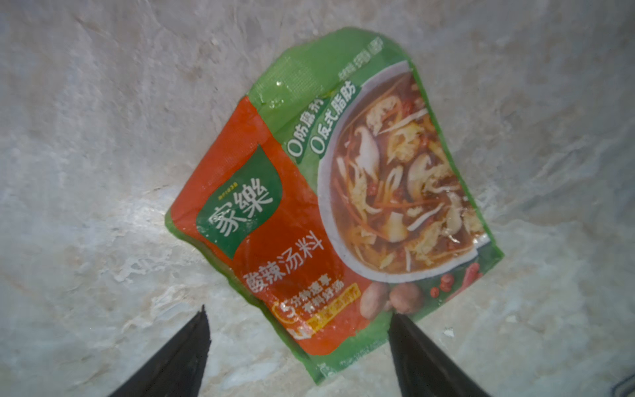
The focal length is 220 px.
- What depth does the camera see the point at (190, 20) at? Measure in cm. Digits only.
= 9.1
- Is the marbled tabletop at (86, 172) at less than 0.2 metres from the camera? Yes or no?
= Yes
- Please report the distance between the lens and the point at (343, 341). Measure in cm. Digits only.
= 11.9
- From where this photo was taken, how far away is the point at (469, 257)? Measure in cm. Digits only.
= 11.7
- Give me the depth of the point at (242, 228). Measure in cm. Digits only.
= 10.0
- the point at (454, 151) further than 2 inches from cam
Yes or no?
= Yes
